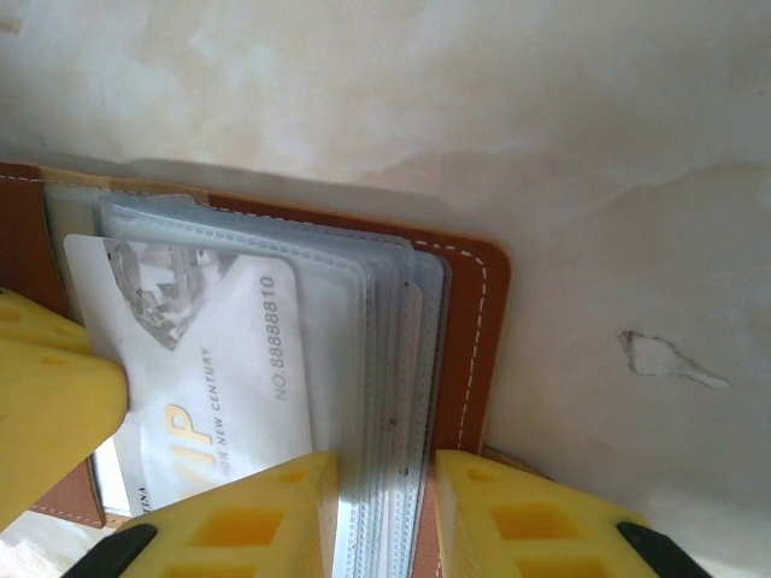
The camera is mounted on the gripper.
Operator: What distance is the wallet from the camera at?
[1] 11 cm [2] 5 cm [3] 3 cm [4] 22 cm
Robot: 1
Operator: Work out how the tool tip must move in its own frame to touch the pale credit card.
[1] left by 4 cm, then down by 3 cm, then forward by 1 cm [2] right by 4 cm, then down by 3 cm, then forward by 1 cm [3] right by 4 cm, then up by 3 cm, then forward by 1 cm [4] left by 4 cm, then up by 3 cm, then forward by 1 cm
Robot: 4
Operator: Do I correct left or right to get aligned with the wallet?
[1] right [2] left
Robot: 2
